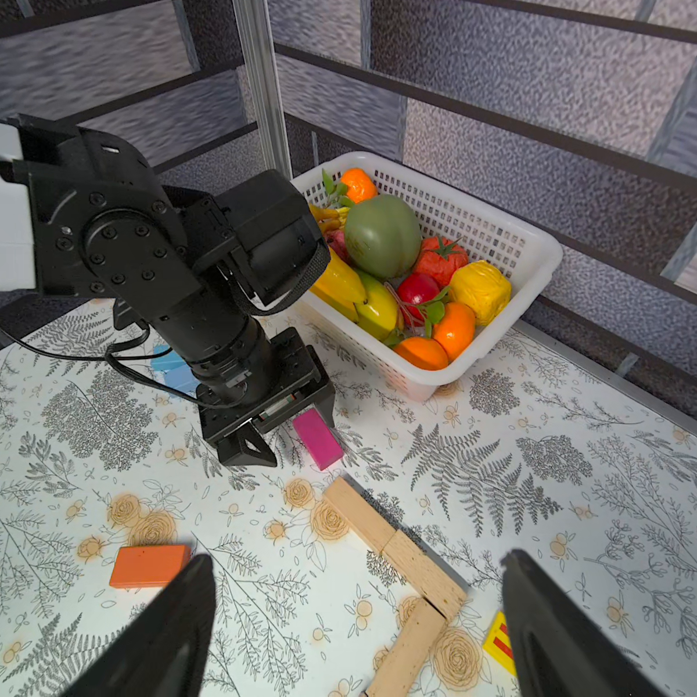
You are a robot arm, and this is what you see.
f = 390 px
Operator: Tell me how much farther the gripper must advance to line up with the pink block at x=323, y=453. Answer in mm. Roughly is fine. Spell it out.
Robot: Two hundred forty-two millimetres
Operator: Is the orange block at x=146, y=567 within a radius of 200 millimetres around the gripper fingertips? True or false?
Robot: False
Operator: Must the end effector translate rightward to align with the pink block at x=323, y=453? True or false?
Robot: False
